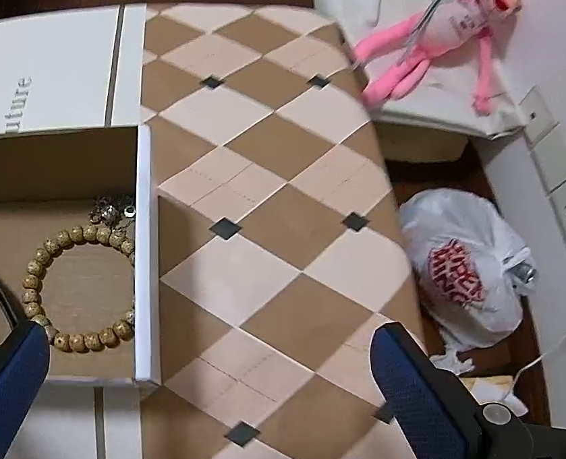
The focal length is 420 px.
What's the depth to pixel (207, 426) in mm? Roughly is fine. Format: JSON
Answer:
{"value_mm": 200}
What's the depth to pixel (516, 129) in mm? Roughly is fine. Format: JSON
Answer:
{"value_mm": 674}
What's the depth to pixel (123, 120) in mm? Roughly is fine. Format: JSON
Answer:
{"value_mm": 267}
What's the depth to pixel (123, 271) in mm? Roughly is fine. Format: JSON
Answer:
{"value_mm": 222}
